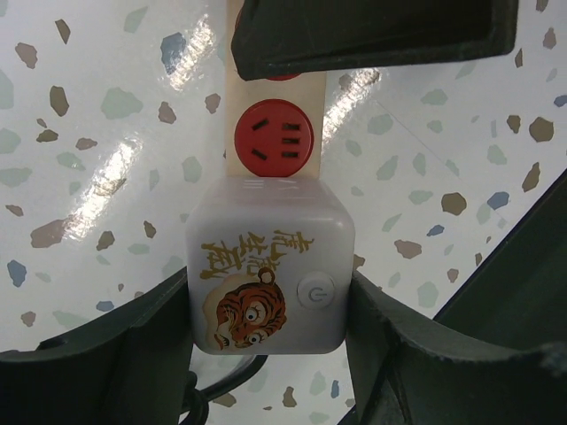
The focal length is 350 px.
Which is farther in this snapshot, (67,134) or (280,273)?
(67,134)

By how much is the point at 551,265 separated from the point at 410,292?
10.5 centimetres

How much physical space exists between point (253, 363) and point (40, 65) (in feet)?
0.67

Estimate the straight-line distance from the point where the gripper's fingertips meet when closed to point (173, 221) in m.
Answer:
0.08

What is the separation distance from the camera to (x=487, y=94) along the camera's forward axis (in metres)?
0.20

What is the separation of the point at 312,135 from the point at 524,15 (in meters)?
0.15

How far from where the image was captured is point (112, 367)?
0.237 feet

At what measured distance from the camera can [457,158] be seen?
212 millimetres

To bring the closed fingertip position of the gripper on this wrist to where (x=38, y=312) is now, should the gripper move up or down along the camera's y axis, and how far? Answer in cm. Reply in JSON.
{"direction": "down", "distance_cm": 3.2}

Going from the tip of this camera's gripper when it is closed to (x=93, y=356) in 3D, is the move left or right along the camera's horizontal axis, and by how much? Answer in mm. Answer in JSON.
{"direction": "left", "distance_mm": 29}

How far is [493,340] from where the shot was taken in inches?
10.04

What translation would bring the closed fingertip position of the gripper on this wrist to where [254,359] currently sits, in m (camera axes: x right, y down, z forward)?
(-0.015, 0.071, 0.079)

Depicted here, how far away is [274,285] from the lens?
115 mm

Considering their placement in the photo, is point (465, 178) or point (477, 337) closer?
point (465, 178)

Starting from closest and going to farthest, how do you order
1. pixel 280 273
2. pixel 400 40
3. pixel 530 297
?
pixel 400 40
pixel 280 273
pixel 530 297

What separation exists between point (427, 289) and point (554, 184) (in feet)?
0.36

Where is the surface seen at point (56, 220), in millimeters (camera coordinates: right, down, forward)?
(-126, 3, 185)

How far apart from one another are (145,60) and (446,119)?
169mm

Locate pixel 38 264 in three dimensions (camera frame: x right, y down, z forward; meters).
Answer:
(-0.140, 0.027, 0.191)

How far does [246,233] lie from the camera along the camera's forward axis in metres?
0.11

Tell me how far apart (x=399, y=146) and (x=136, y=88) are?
14.7 cm

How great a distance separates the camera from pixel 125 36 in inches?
6.51

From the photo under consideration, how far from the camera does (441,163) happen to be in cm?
21.1

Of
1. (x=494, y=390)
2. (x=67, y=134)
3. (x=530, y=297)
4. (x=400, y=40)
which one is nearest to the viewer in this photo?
(x=494, y=390)

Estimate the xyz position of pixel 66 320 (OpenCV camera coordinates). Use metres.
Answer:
(-0.132, 0.062, 0.203)

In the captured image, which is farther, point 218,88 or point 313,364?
point 313,364

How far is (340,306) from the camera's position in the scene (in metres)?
0.12
